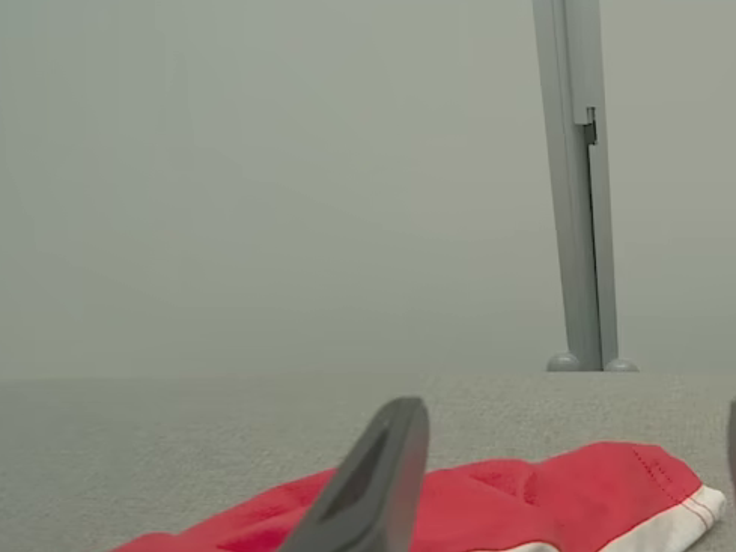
[request] Looking at this photo, is the spot at pixel (128, 357) farther from the camera than the spot at pixel (301, 65)? Answer yes or no.
[reply] Yes.
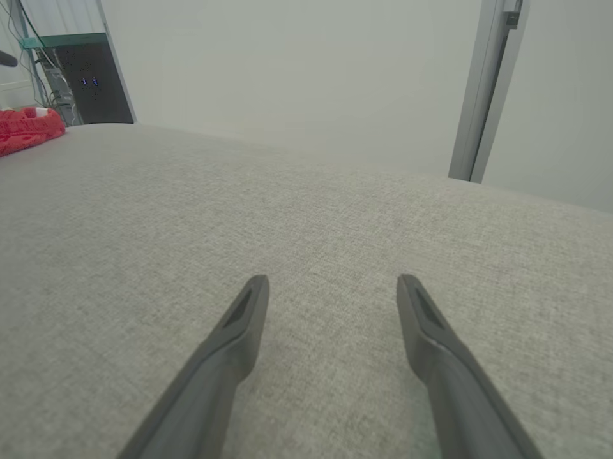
[request] Looking at this photo, is the spot at pixel (223, 335) farther from the camera than the spot at pixel (136, 373)? Answer yes or no.
[reply] No.
